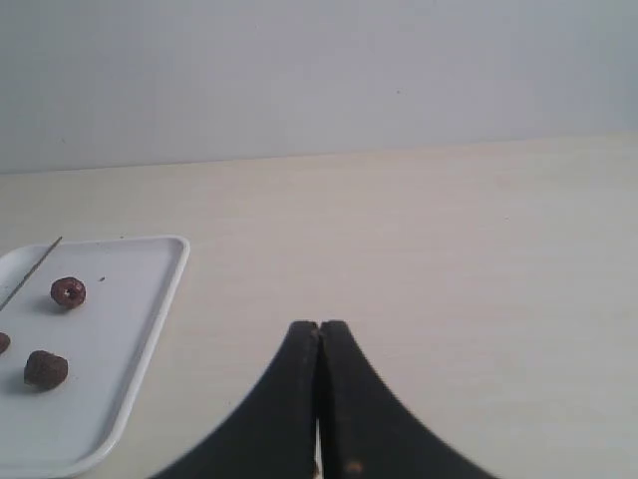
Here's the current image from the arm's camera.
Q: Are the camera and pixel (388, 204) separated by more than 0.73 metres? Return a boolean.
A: False
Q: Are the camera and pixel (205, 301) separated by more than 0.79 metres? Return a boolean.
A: False
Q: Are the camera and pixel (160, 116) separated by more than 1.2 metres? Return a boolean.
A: False
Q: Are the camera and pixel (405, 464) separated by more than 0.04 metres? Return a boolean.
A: True
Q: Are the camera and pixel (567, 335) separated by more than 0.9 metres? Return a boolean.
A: False
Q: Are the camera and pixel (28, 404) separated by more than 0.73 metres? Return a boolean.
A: False
